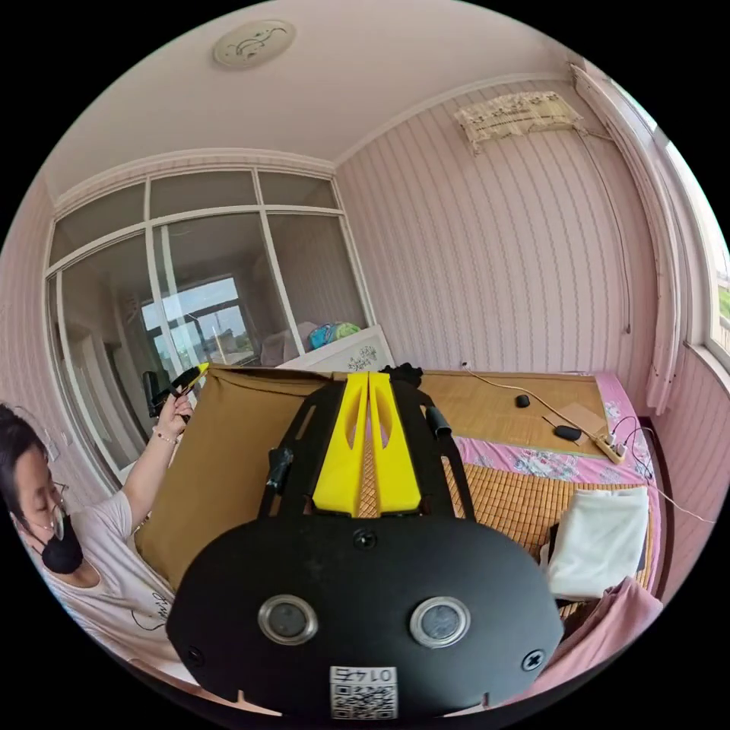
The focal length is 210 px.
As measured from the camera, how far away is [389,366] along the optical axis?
6.792 ft

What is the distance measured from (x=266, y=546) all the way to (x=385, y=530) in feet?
0.102

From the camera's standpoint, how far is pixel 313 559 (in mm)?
38

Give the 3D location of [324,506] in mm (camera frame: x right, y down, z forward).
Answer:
(-12, 41, 57)

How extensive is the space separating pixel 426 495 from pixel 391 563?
0.083 feet

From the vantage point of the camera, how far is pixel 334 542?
42mm

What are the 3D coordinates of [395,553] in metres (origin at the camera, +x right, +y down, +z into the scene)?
(0.007, 0.044, 0.040)

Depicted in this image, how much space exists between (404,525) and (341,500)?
0.071 feet

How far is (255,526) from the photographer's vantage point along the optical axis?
0.145ft

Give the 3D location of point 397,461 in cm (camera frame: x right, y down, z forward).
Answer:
(1.1, 3.1, 7.0)

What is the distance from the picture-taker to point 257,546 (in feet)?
0.129

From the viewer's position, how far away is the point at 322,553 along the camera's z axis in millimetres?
40

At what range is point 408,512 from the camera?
0.181ft

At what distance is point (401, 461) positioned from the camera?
0.069 m

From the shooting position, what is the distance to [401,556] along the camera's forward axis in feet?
0.128

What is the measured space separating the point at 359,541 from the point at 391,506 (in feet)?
0.054
